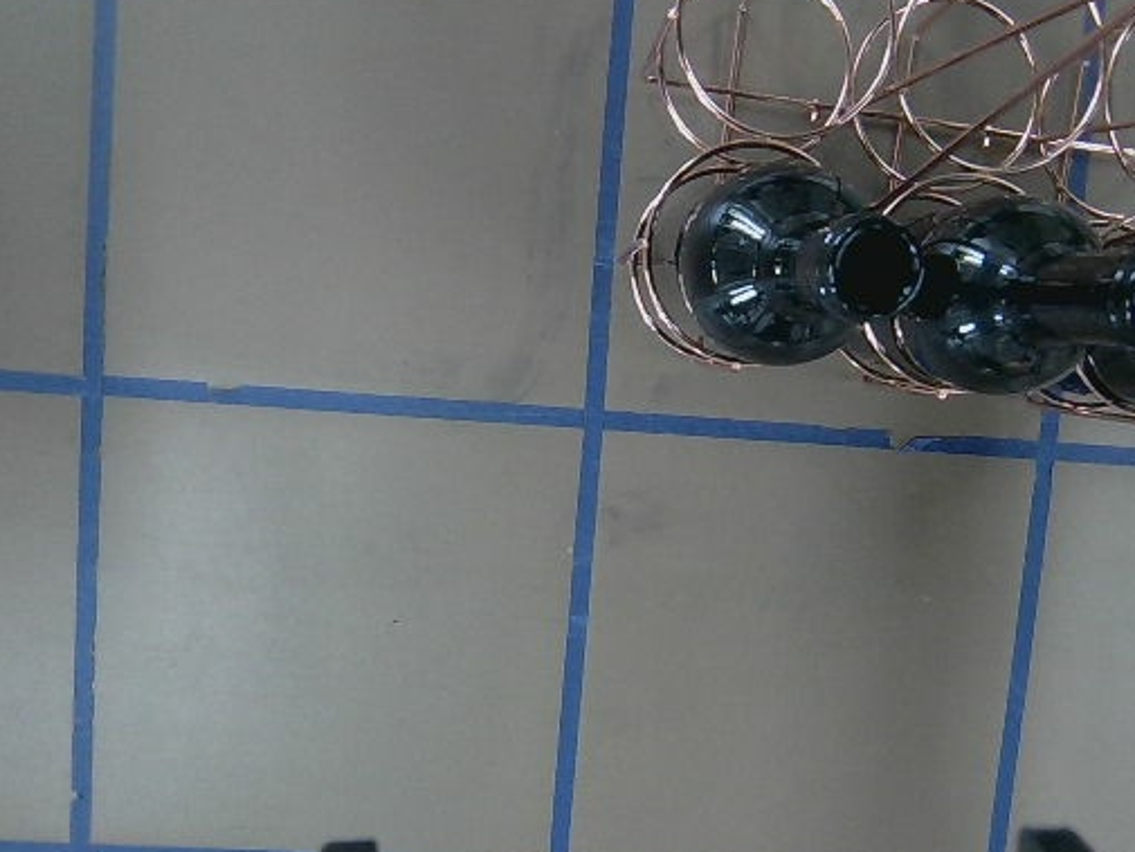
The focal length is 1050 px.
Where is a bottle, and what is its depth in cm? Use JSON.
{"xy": [785, 259], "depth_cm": 33.0}
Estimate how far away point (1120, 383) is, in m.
0.410
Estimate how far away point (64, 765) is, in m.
0.528
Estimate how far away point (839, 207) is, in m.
0.353
